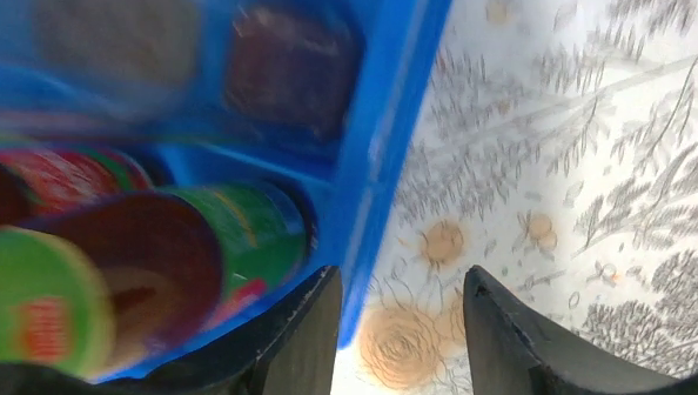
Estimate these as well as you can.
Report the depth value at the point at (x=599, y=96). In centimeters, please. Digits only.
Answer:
21.0
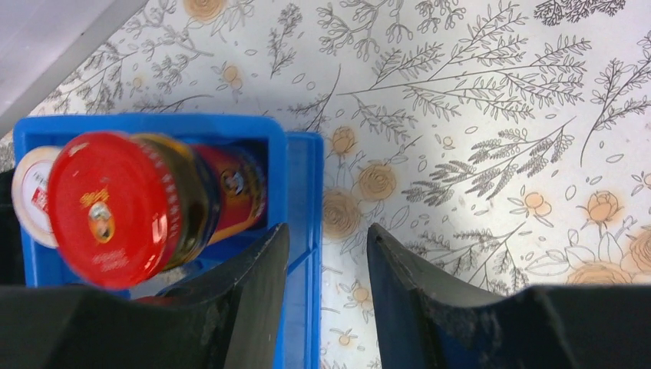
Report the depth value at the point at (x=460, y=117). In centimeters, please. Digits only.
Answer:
22.2
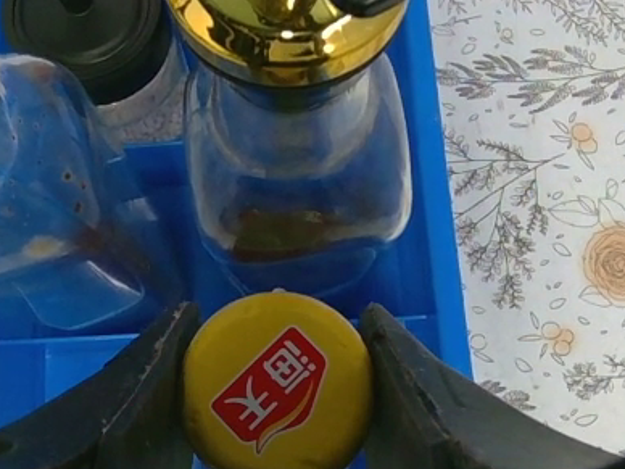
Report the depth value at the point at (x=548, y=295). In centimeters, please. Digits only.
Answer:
35.4
